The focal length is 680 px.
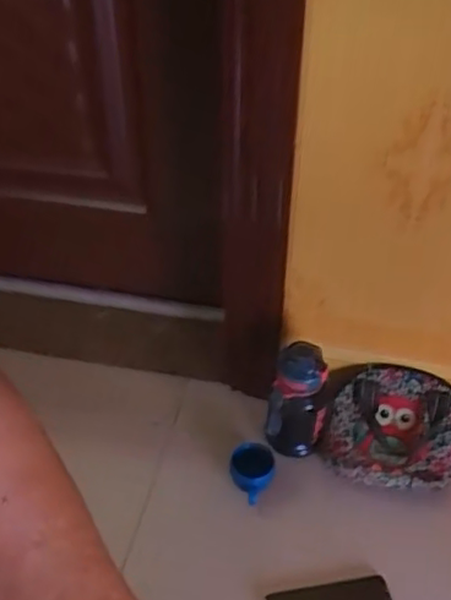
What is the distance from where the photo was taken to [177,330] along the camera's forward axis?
1.27 meters

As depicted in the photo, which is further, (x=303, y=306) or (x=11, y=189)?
(x=11, y=189)

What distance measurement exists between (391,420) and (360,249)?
0.28 meters

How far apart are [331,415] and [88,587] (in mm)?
808

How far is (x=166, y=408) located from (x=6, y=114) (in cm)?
55.3

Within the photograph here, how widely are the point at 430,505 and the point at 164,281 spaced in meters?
0.63

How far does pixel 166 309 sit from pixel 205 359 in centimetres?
12.9

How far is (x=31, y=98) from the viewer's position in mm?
1120

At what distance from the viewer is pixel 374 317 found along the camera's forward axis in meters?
1.00

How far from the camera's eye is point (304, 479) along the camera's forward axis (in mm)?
1014

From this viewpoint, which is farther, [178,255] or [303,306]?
[178,255]

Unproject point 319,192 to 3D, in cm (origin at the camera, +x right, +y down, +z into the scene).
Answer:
(12.8, -14.6, 92.8)

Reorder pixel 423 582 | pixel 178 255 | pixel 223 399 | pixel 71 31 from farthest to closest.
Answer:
1. pixel 178 255
2. pixel 223 399
3. pixel 71 31
4. pixel 423 582

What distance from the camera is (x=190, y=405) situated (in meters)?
1.13

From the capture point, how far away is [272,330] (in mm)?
1182

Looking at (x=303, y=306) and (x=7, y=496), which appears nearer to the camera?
(x=7, y=496)

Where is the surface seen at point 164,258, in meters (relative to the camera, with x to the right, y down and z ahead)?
(-0.114, -0.078, 1.303)

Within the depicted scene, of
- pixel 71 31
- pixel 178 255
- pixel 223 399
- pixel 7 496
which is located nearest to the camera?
pixel 7 496

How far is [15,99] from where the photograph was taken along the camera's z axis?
1128mm

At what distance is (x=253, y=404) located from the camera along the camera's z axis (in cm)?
113.2

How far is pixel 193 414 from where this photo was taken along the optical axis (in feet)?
3.66

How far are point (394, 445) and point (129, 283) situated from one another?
595 millimetres

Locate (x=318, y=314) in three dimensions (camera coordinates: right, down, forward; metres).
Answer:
(0.141, 0.022, 1.035)
